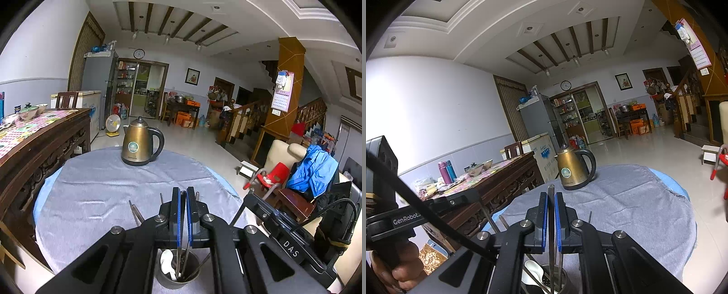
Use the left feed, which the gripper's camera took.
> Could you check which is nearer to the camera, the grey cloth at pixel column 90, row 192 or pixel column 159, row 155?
The grey cloth at pixel column 90, row 192.
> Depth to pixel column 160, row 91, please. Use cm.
Approx. 446.4 cm.
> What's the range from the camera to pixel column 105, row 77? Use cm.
Approx. 225.0 cm.
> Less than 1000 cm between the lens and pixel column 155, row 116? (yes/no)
Yes.
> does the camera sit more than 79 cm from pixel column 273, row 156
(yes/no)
Yes.
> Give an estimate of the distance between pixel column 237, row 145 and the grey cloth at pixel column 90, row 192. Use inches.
Approx. 126.6 in.
